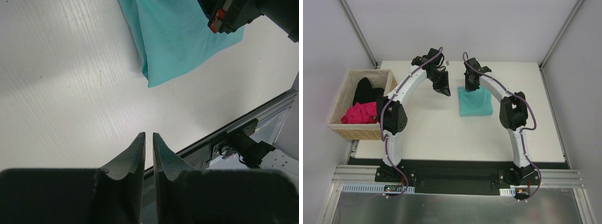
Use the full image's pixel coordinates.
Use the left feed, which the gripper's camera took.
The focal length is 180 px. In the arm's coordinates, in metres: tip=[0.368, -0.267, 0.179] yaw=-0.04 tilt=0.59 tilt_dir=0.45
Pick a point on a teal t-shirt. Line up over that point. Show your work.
Teal t-shirt: pixel (177, 42)
Where the gripper would land: (92, 76)
Gap right in the image ~ 0.115 m
Gap up in the image ~ 0.043 m
Image right, in the arm's axes = (cos(yaw), sin(yaw)) = (cos(-0.04), sin(-0.04)) = (0.999, -0.040)
Image up, in the arm's axes = (-sin(yaw), cos(yaw)) = (0.040, 0.999)
Move = gap right * image right + gap up * image up = 0.115 * (0.999, -0.040) + 0.043 * (0.040, 0.999) = (0.117, 0.038) m
New position = tip + move = (0.368, -0.267) + (0.117, 0.038) = (0.485, -0.229) m
Distance to move = sqrt(0.117**2 + 0.038**2) = 0.123 m
Lined up already (within 0.02 m)? 0.123 >= 0.02, so no
